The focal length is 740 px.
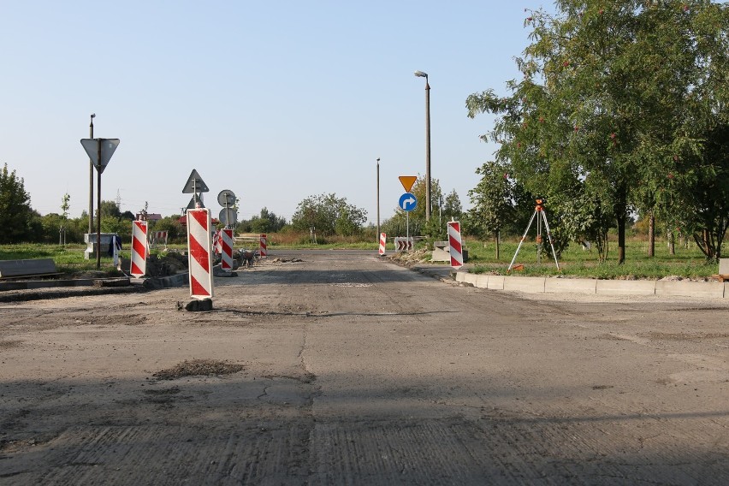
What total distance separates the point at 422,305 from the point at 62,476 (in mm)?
9760

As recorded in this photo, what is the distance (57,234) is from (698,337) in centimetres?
6776

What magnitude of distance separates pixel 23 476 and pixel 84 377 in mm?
2702

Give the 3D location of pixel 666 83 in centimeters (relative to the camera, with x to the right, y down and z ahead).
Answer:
(840, -443, 2061)

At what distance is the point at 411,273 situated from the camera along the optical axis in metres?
25.2

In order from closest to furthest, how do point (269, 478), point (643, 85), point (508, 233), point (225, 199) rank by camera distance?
point (269, 478) < point (643, 85) < point (225, 199) < point (508, 233)

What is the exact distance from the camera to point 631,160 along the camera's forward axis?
1964cm

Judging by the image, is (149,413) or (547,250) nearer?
(149,413)

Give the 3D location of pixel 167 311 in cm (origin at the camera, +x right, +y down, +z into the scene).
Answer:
(-335, 116, 1262)

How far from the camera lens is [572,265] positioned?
22.4 meters

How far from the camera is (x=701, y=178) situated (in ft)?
68.2

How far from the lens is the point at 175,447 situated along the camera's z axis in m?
4.66

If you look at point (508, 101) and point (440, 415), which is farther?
point (508, 101)

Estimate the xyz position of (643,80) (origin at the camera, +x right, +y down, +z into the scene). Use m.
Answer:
(7.67, -4.49, 20.42)

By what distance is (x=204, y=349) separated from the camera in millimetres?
8430

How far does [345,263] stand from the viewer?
1313 inches

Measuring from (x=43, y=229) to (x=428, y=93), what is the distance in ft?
149

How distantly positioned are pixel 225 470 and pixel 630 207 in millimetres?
21865

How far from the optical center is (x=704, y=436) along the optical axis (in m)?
4.89

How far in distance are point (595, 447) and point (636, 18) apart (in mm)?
19334

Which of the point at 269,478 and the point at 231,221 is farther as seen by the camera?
the point at 231,221

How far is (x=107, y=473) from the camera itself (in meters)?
4.19

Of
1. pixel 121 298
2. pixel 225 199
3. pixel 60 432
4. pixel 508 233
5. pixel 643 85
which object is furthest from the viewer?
pixel 508 233
